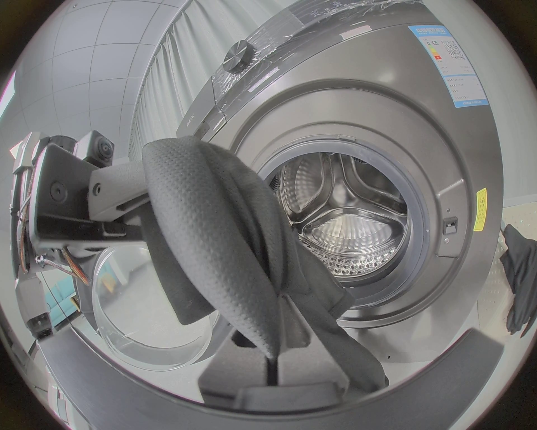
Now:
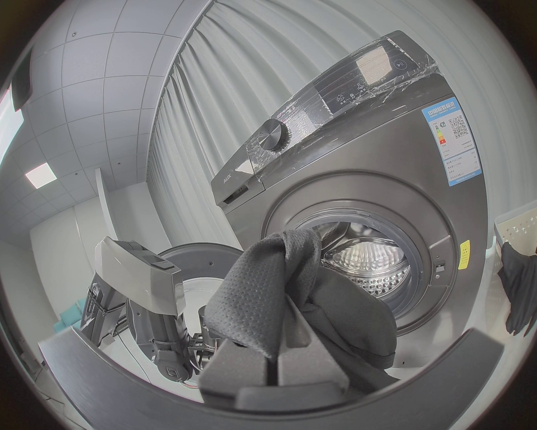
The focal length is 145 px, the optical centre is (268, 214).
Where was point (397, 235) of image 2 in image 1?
[395, 170]
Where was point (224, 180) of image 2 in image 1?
[187, 123]
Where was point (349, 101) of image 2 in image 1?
[324, 13]
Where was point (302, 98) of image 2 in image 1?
[274, 20]
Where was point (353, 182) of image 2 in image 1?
[332, 97]
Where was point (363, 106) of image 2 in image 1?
[339, 17]
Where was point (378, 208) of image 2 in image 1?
[367, 132]
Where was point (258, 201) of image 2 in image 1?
[218, 140]
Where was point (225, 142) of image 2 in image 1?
hidden
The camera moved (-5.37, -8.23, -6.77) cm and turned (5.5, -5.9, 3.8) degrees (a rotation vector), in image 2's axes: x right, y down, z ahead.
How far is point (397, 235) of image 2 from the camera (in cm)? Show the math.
Match in image 1: (395, 170)
Lens distortion: too large to triangulate
Depth: about 18.8 cm
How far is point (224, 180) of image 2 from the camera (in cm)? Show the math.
Match in image 1: (187, 123)
Lens distortion: too large to triangulate
Depth: about 39.8 cm
